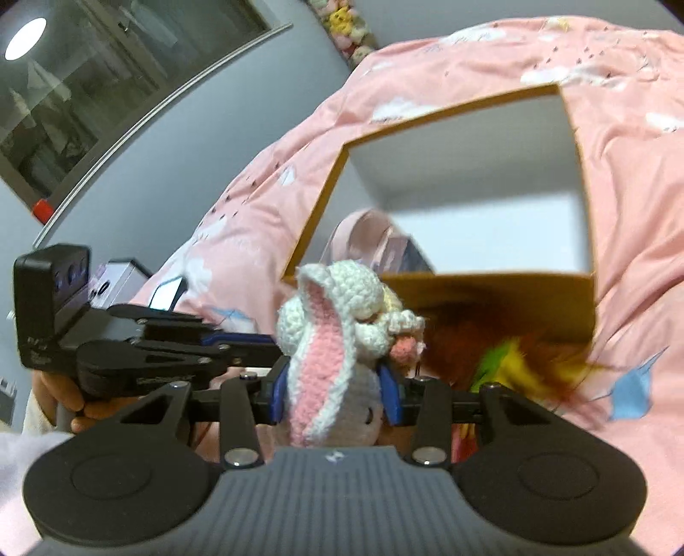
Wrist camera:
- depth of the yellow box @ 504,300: 202 millimetres
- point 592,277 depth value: 141 millimetres
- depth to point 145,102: 1137 millimetres
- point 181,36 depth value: 1198 millimetres
